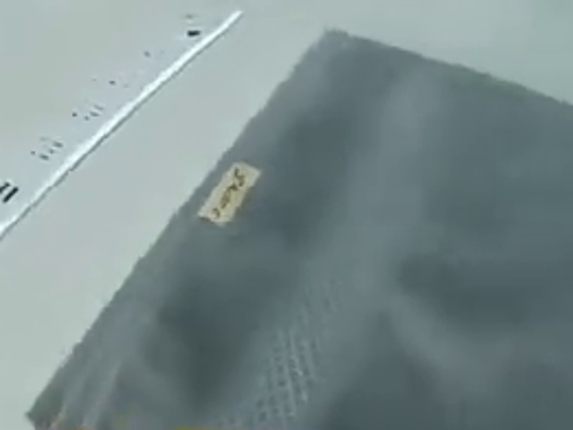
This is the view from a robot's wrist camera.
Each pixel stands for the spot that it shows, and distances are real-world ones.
Q1. How far apart, point to point, are the point at (508, 38) and the point at (170, 27)? Roughly is fine.
A1. That's roughly 12 inches.

Q2. If you measured straight from the point at (99, 422) to the point at (389, 413) with a ruler, what would you get? Roughly is fine.
A2. They're about 5 inches apart.

Q3. So how far away from us is the point at (88, 176) in this picture? Roughly is fine.
A3. I'd say 10 inches.

Q4. I'd like the distance from the camera to the point at (508, 38). Roughly is fine.
A4. Close to 14 inches.

Q5. Of the point at (319, 189) and the point at (389, 413), which has the smaller depth?
A5. The point at (389, 413) sits closer.

Q6. Please report the distance between the lens and the point at (435, 121). Roughly is fine.
A6. It's 11 inches away.

